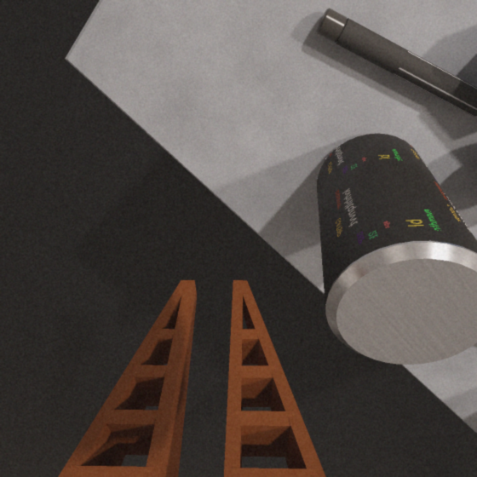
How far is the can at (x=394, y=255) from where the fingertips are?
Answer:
6.7 centimeters
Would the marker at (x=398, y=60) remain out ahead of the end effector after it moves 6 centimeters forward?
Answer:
yep
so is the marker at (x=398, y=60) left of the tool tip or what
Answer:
nope
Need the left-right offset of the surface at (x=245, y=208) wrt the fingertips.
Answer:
1.0 centimeters to the right
